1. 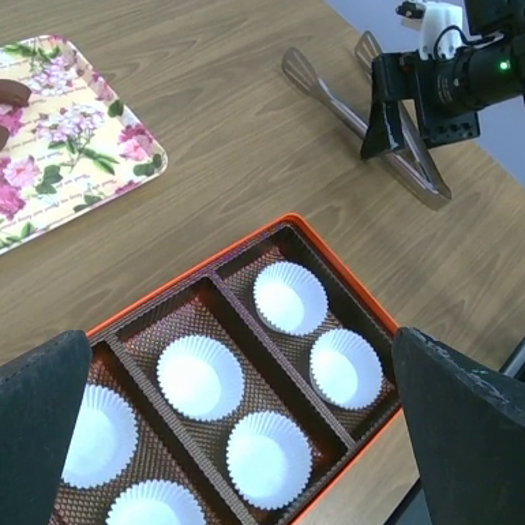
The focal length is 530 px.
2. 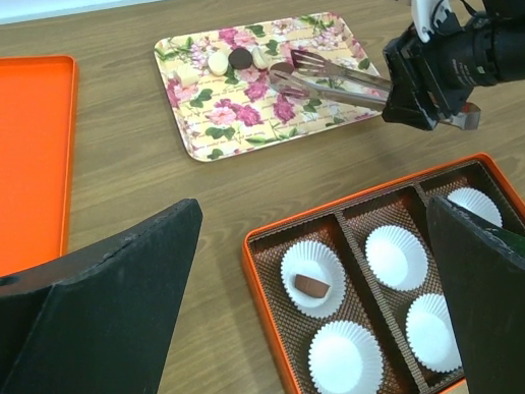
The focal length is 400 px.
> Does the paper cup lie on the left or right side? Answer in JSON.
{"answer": "right"}
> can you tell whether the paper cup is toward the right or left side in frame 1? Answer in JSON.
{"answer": "left"}
